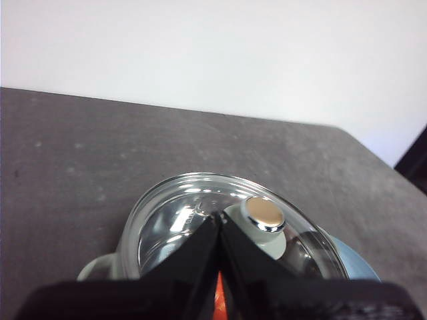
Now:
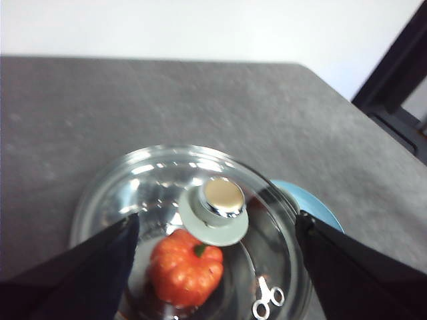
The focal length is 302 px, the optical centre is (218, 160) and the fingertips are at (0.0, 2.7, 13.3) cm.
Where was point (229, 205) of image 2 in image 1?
[269, 221]
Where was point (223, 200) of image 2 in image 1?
[263, 215]
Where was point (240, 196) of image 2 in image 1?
[280, 215]
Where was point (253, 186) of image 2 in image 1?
[293, 224]
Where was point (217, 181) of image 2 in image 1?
[258, 198]
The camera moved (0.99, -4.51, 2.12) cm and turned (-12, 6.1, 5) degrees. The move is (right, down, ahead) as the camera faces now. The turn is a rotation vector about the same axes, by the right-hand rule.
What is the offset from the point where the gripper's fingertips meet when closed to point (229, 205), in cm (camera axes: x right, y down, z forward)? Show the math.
In image 1: (269, 221)
Lens distortion: small
Without the rotation = (269, 221) rotated by (12, -6.1, -5) degrees = (238, 153)
Parallax in y = 153 - 205 = -52 px
Pixels from centre = 153 - 160 = -7 px
Depth = (focal length * move down - pixels from centre * move ahead) / parallax = (302 * (-4.51) - (-7) * 2.12) / (-52) = (-1362.02 - (-14.84)) / (-52) = -1347.18 / (-52) = 25.9 cm
Right of the camera = (x - centre x) * depth / focal length = (229 - 218) * 25.9 / 302 = 0.9 cm
Down from the camera = (y - centre y) * depth / focal length = (205 - 160) * 25.9 / 302 = 3.9 cm
From the fingertips = (right, down, depth) - fingertips = (0.9, 3.9, 25.9) - (0.0, 2.7, 13.3) = (0.9, 1.2, 12.6) cm
Between the fingers? no
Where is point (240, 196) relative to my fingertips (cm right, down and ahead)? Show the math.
In image 1: (280, 215)
Lens distortion: small
Without the rotation = (280, 215) rotated by (12, -6.1, -5) degrees = (248, 147)
Parallax in y = 147 - 196 = -49 px
Pixels from centre = 147 - 160 = -13 px
Depth = (focal length * move down - pixels from centre * move ahead) / parallax = (302 * (-4.51) - (-13) * 2.12) / (-49) = (-1362.02 - (-27.56)) / (-49) = -1334.46 / (-49) = 27.2 cm
Right of the camera = (x - centre x) * depth / focal length = (240 - 218) * 27.2 / 302 = 2.0 cm
Down from the camera = (y - centre y) * depth / focal length = (196 - 160) * 27.2 / 302 = 3.2 cm
From the fingertips = (right, down, depth) - fingertips = (2.0, 3.2, 27.2) - (0.0, 2.7, 13.3) = (2.0, 0.5, 13.9) cm
Between the fingers? no
